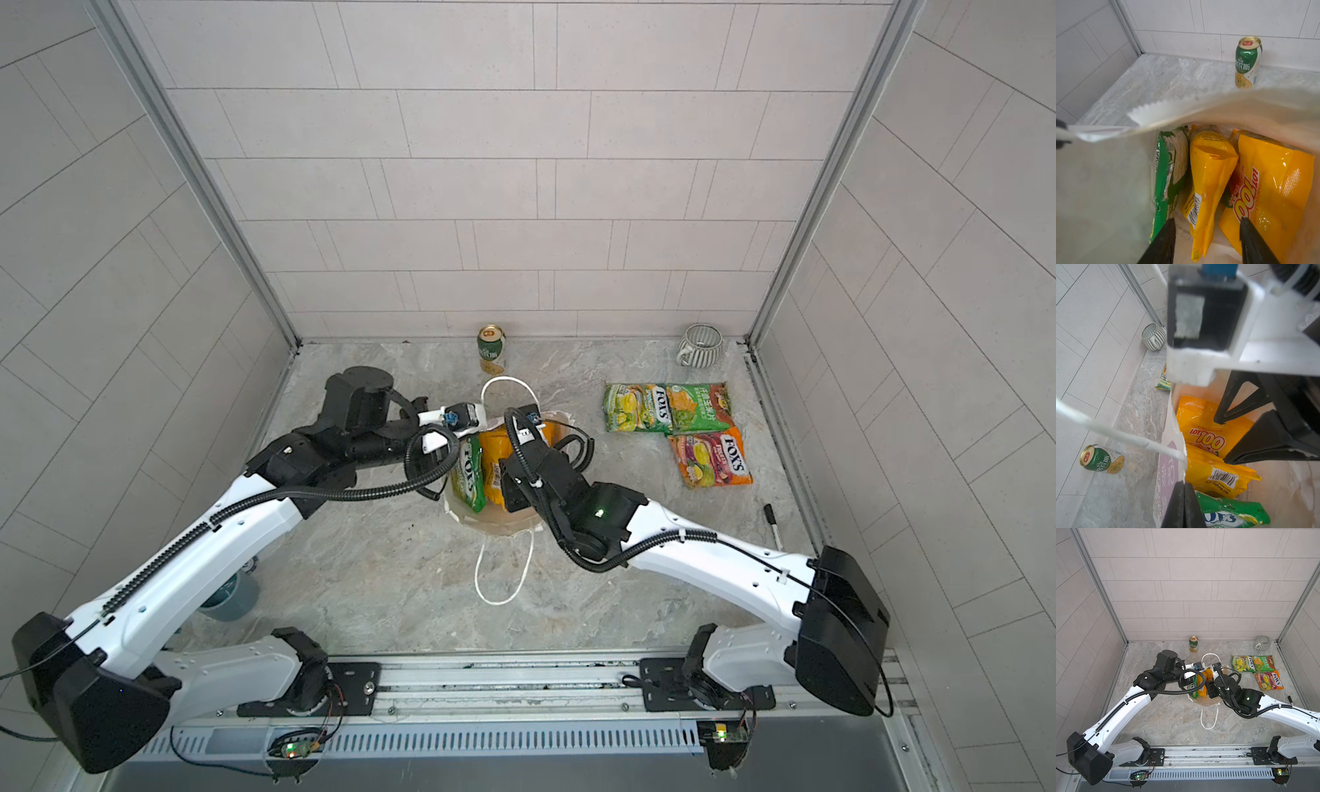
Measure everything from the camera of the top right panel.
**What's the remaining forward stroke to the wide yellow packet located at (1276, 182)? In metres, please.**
around 0.040 m

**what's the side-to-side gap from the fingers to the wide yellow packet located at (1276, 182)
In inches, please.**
right by 2.5 in

